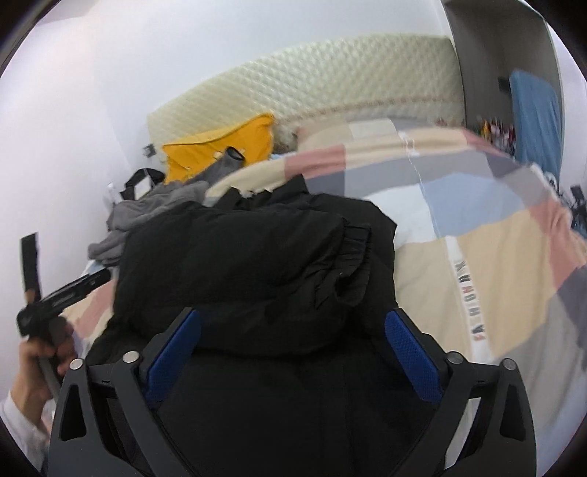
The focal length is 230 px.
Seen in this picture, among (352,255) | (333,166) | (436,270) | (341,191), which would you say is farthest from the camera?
(333,166)

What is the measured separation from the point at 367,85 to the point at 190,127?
0.924m

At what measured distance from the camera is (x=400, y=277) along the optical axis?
0.981 ft

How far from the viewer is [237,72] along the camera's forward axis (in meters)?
0.830

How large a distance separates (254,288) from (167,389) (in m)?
0.168

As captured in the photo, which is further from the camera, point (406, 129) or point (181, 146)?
point (181, 146)

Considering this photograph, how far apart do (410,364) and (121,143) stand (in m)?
1.959

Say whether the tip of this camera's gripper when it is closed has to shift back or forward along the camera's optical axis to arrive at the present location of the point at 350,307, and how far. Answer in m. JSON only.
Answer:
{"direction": "forward", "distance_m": 0.071}

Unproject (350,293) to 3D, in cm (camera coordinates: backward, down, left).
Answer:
(-20.8, 4.6, -5.7)

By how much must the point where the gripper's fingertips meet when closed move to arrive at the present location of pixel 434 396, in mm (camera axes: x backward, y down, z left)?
(73, 19, -51)

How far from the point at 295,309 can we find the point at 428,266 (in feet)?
0.726

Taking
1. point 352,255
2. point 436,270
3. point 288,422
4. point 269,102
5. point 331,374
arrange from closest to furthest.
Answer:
1. point 288,422
2. point 331,374
3. point 352,255
4. point 436,270
5. point 269,102

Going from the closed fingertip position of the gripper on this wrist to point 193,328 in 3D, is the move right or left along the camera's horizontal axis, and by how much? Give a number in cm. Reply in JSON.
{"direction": "left", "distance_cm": 5.1}

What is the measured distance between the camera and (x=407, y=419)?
0.134 meters

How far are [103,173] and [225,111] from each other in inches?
40.91

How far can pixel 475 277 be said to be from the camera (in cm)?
24.6

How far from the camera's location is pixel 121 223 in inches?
26.46

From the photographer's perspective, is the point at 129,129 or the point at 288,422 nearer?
the point at 288,422

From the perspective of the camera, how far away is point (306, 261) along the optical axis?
0.232 m

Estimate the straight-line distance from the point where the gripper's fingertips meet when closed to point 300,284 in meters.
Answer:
0.096

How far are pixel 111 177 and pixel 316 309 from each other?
1.764 meters

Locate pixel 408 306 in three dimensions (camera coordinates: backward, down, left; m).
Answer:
(-0.260, 0.081, -0.153)

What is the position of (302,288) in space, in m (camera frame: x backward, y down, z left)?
(-0.222, 0.043, -0.011)

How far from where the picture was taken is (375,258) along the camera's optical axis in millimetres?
244

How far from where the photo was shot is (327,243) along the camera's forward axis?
0.792 ft

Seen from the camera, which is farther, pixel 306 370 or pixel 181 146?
pixel 181 146

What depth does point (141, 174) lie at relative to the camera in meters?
1.288
